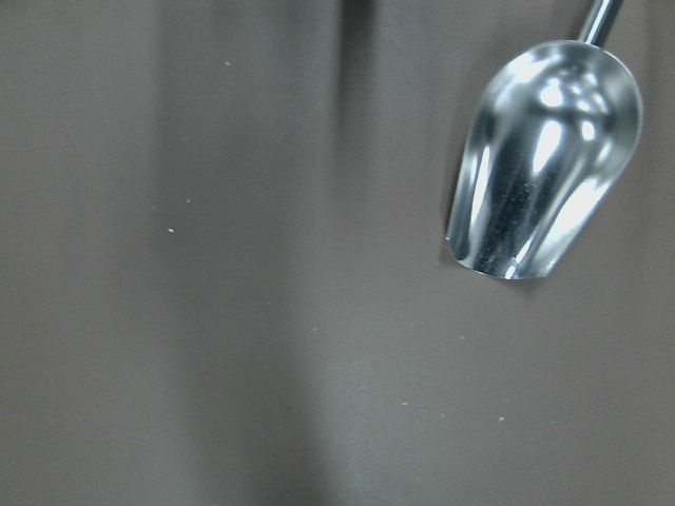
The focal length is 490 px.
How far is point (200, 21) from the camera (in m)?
0.32
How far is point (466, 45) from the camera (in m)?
0.32
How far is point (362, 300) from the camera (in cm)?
33.0
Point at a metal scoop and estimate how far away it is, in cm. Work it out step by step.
Position in the image: (556, 129)
Edge pixels: (460, 261), (608, 53)
Apparent size = sqrt((608 - 460)^2 + (261 - 53)^2) = 255 px
Real size: about 14.7 cm
Depth = focal length * real size / apparent size = 490 * 14.7 / 255 = 28.2 cm
